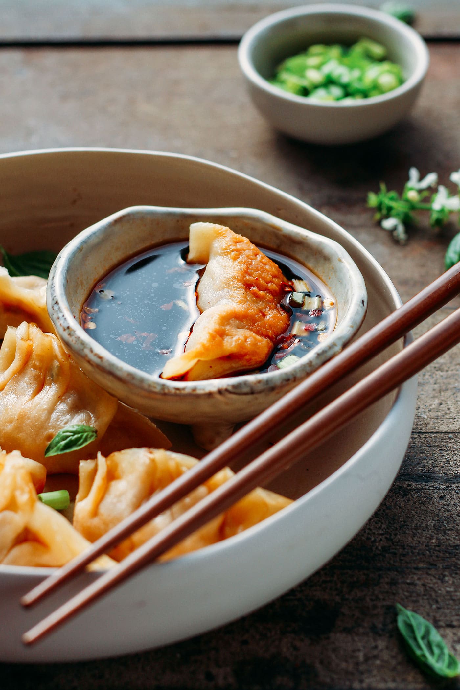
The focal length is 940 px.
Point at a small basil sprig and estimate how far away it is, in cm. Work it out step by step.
Location: (70, 439)
Endpoints: (45, 451), (96, 429)
Span in pixels = sqrt((96 - 45)**2 + (451 - 429)**2) = 56 px
Actual span ~ 2.0 cm
Depth = focal length * actual span / span in pixels = 940 * 2.0 / 56 = 33.6 cm
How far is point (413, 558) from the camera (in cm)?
33.4
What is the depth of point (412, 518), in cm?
34.5
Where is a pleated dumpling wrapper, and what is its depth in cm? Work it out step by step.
Location: (143, 481)
Endpoints: (79, 491), (288, 504)
Span in pixels = sqrt((288 - 79)**2 + (504 - 491)**2) = 209 px
Actual span ~ 6.8 cm
Depth = focal length * actual span / span in pixels = 940 * 6.8 / 209 = 30.6 cm
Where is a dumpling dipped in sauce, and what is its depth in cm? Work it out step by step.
Location: (231, 307)
Endpoints: (221, 375), (241, 235)
Span in pixels = sqrt((241 - 221)**2 + (375 - 235)**2) = 141 px
Actual span ~ 5.2 cm
Depth = focal length * actual span / span in pixels = 940 * 5.2 / 141 = 34.7 cm
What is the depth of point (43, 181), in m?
0.411
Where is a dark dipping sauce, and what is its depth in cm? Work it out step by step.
Location: (172, 310)
Endpoints: (82, 308), (335, 312)
Span in pixels = sqrt((335 - 82)**2 + (312 - 308)**2) = 253 px
Actual span ~ 9.7 cm
Depth = focal length * actual span / span in pixels = 940 * 9.7 / 253 = 36.0 cm
